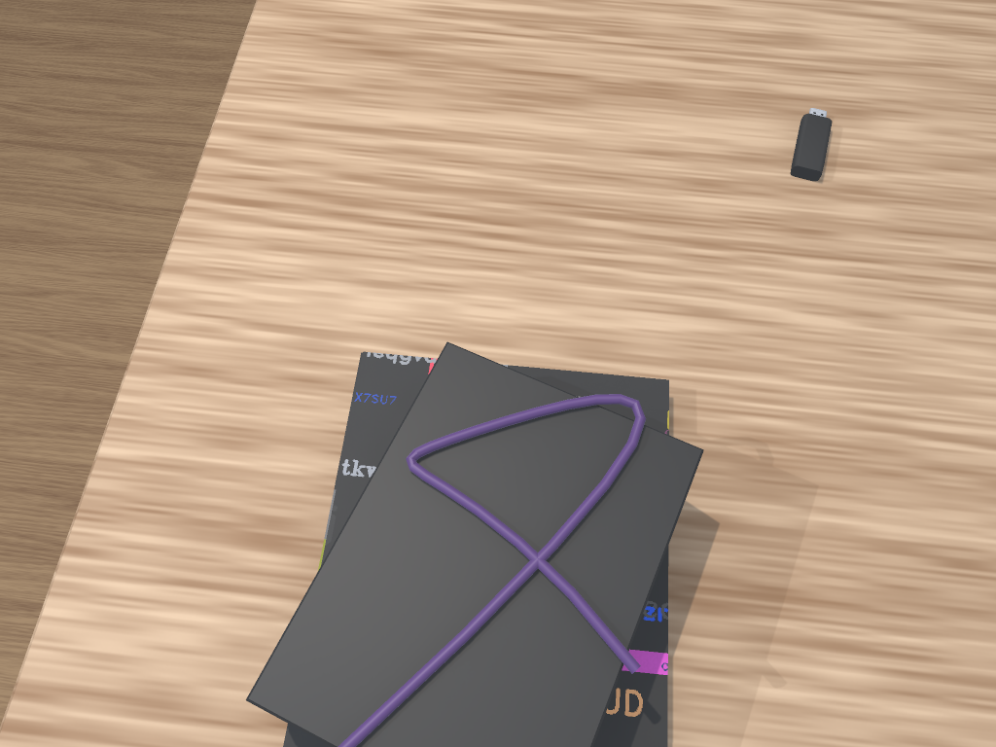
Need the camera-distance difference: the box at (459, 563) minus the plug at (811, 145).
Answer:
That's about -127 mm.
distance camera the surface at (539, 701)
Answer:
226 mm, roughly.
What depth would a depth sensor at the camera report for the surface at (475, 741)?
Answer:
About 221 mm.
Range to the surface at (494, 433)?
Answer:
Roughly 262 mm.
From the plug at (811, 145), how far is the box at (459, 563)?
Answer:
About 264 mm.
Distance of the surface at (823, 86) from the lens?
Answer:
Looks like 397 mm.
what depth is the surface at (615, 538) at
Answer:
Depth: 247 mm.
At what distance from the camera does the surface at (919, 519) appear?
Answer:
That's 300 mm.
